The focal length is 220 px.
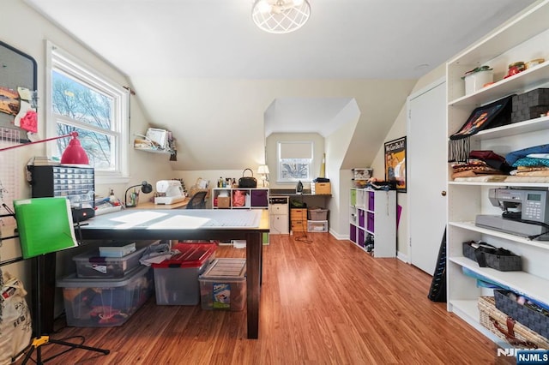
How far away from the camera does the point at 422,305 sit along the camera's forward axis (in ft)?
6.35

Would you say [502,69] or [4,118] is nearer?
[4,118]

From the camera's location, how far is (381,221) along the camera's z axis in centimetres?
321

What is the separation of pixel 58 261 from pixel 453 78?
3474 mm

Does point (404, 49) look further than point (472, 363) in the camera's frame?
Yes

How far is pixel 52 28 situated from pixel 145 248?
1935 mm

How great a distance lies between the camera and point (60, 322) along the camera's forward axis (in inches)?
67.1

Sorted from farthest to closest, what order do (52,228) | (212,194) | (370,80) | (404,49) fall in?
(212,194)
(370,80)
(404,49)
(52,228)

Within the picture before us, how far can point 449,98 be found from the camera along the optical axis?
1.81m

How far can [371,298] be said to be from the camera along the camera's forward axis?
2047 mm

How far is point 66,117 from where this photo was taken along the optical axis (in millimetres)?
1932

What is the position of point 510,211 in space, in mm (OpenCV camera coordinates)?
(1724, 210, 1618)

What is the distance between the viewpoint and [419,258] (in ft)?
8.98

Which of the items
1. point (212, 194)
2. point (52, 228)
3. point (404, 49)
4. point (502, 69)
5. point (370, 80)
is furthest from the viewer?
point (212, 194)

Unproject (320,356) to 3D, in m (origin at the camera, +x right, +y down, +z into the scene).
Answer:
(0.28, 1.08, 1.37)

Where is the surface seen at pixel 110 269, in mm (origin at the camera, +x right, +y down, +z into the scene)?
(-1250, 663, 1688)

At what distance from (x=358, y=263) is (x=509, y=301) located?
1.63 metres

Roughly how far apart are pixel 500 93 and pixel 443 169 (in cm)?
91

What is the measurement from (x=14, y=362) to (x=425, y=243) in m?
3.58

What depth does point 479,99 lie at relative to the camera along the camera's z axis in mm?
1702

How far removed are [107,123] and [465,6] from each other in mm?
3494

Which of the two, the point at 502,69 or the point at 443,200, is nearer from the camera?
the point at 502,69

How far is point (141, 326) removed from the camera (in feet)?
5.50
